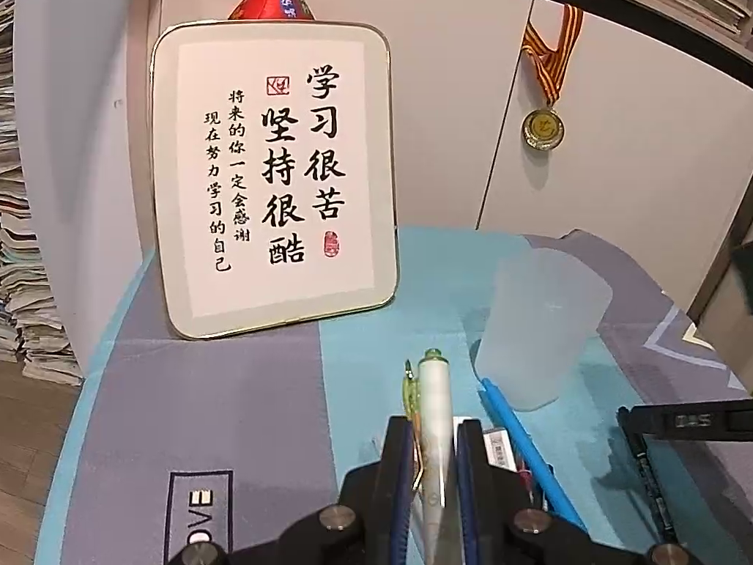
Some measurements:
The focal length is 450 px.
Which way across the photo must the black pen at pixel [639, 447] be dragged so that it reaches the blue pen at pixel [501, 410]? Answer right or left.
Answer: Left
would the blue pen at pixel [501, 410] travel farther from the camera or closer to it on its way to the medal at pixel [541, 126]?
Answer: Farther
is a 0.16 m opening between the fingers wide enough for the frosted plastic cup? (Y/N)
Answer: Y
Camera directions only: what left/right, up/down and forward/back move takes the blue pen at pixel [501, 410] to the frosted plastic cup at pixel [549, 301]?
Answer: Right 0.024 m; up 0.071 m; back 0.031 m
